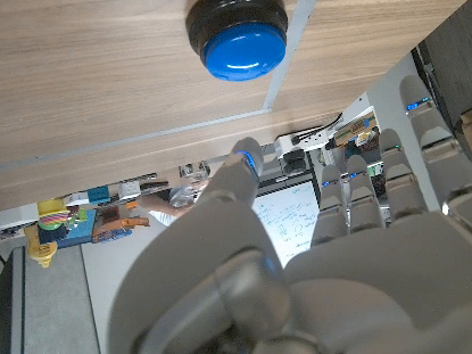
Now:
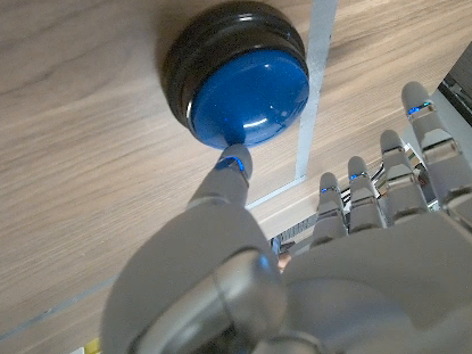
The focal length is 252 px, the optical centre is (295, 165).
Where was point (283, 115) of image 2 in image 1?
[265, 65]
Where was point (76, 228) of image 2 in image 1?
[91, 98]
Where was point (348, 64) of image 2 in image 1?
[319, 36]
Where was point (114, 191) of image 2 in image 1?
[127, 79]
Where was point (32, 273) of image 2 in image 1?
[44, 122]
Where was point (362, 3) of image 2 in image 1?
[335, 1]
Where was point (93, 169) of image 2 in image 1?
[121, 60]
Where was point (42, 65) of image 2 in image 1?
out of view
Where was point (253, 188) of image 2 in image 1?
[227, 106]
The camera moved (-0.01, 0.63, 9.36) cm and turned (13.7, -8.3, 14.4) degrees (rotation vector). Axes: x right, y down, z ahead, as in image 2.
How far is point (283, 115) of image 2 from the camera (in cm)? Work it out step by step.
In image 1: (265, 65)
Lens distortion: small, but non-square pixels can throw off triangulation
Depth ≈ 15.1 cm
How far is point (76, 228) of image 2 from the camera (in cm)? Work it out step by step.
In image 1: (91, 98)
Lens distortion: small, but non-square pixels can throw off triangulation
Depth ≈ 20.4 cm
